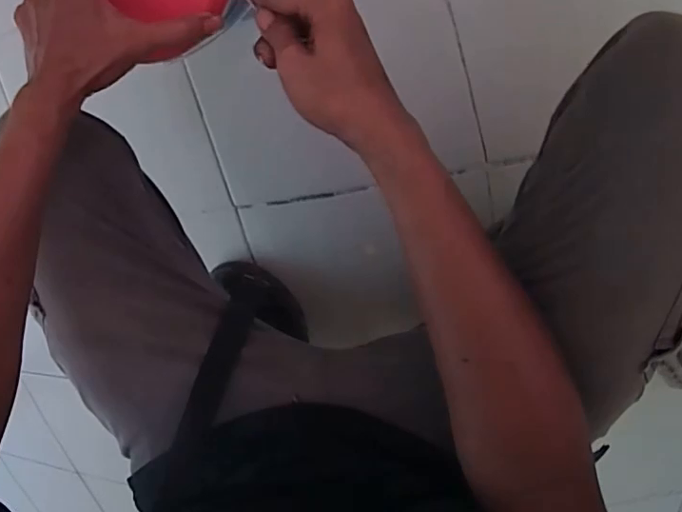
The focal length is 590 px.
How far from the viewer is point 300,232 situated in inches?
27.80

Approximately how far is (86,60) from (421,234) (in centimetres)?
25.4

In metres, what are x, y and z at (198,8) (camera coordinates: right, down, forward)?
(-0.100, -0.180, 0.390)

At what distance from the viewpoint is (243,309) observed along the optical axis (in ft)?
1.493

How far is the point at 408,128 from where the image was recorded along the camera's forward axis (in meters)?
0.356

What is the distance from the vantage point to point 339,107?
0.352m

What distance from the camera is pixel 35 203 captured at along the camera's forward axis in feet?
1.164

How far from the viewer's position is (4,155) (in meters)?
0.343

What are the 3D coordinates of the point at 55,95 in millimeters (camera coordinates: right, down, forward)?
(-194, -108, 355)

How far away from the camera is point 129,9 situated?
40.8 cm

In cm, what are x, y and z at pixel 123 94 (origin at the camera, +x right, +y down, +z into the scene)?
(-26.1, -19.4, 65.4)

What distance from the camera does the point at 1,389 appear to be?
1.081 ft

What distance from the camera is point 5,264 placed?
1.075ft

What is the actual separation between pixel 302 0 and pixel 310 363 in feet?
0.872
